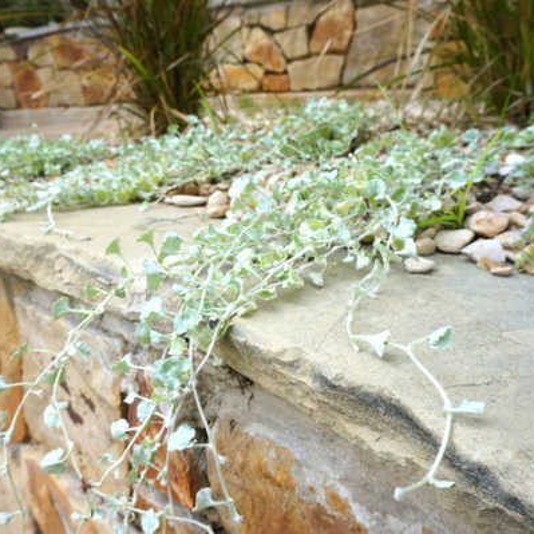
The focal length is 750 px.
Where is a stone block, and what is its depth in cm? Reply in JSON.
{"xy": [76, 386], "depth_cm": 76.4}
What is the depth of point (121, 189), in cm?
89.7
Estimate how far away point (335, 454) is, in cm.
54.3
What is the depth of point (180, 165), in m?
0.902
